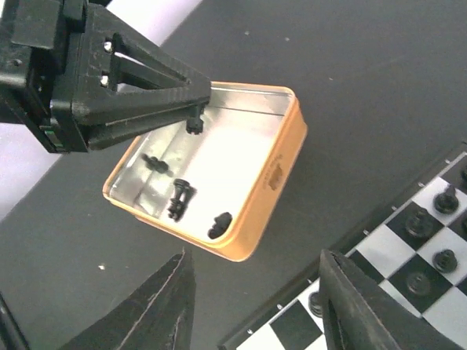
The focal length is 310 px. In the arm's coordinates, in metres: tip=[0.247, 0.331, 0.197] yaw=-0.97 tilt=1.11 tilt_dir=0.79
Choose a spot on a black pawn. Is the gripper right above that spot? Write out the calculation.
Black pawn: at (445, 201)
Going straight down, the gripper lands at: (338, 336)
Gap right in the picture ≈ 0.098 m
Gap up in the picture ≈ 0.084 m
Picture right, in the arm's axes = (cos(yaw), sin(yaw)) = (cos(-0.97), sin(-0.97)) = (0.565, -0.825)
Picture up, in the arm's axes = (-sin(yaw), cos(yaw)) = (0.825, 0.565)
Move = gap right · picture right + gap up · picture up = 0.098 · (0.565, -0.825) + 0.084 · (0.825, 0.565) = (0.125, -0.033) m
Target = tip + move = (0.247, 0.331) + (0.125, -0.033) = (0.372, 0.298) m
Distance to move = √(0.125² + (-0.033)²) = 0.129 m
Lined up (within 0.02 m)? 0.129 ≥ 0.02, so no
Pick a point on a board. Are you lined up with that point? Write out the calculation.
Board: at (461, 304)
Going straight down, the gripper lands at: (338, 336)
Gap right in the picture ≈ 0.086 m
Gap up in the picture ≈ 0.015 m
Picture right, in the arm's axes = (cos(yaw), sin(yaw)) = (cos(-0.97), sin(-0.97)) = (0.565, -0.825)
Picture up, in the arm's axes = (-sin(yaw), cos(yaw)) = (0.825, 0.565)
Move = gap right · picture right + gap up · picture up = 0.086 · (0.565, -0.825) + 0.015 · (0.825, 0.565) = (0.061, -0.062) m
Target = tip + move = (0.247, 0.331) + (0.061, -0.062) = (0.308, 0.269) m
Distance to move = √(0.061² + (-0.062)²) = 0.087 m
Lined up (within 0.02 m)? 0.087 ≥ 0.02, so no
